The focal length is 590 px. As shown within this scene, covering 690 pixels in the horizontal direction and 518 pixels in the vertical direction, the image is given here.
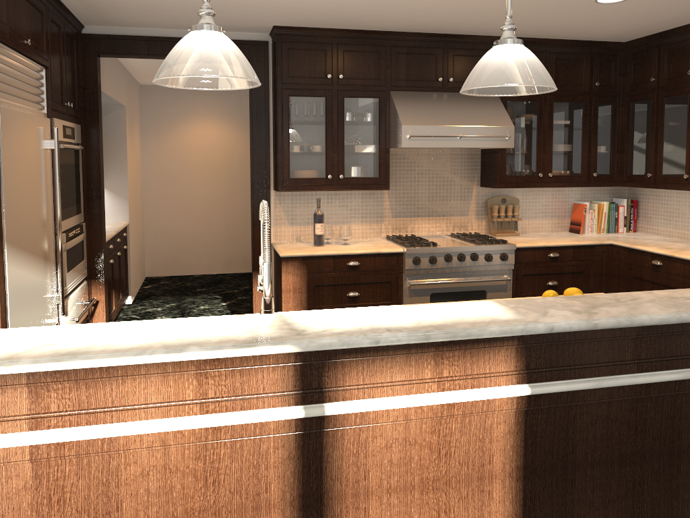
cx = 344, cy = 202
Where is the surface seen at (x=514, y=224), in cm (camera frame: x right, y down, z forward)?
(151, 20, 531)

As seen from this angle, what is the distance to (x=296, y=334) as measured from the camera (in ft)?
5.48

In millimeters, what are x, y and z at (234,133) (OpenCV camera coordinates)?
(-1536, -962, 8241)

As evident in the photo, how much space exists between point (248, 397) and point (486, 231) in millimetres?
4046

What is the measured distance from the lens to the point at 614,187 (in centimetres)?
559

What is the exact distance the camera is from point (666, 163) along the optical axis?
4.75m

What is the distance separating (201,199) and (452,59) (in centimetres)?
455

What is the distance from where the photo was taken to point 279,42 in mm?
4515

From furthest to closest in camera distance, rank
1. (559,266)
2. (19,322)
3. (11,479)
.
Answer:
(559,266)
(19,322)
(11,479)

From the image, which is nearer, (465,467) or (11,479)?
(11,479)

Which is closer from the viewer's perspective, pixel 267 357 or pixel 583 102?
pixel 267 357

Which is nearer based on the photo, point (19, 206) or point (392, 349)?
point (392, 349)

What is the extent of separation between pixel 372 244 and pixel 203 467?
322cm

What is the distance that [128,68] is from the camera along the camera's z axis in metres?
6.54

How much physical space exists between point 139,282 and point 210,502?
20.4 feet

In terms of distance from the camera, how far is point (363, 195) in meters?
5.06

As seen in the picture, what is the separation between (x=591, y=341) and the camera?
1.83 metres

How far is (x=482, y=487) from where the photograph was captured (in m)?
1.78

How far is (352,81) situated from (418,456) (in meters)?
3.39

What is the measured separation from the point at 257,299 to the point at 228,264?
3.56 meters

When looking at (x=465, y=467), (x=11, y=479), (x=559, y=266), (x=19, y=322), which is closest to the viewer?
(x=11, y=479)

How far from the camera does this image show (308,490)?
1663 mm

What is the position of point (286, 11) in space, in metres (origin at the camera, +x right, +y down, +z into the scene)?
(-0.40, -1.30, 4.07)
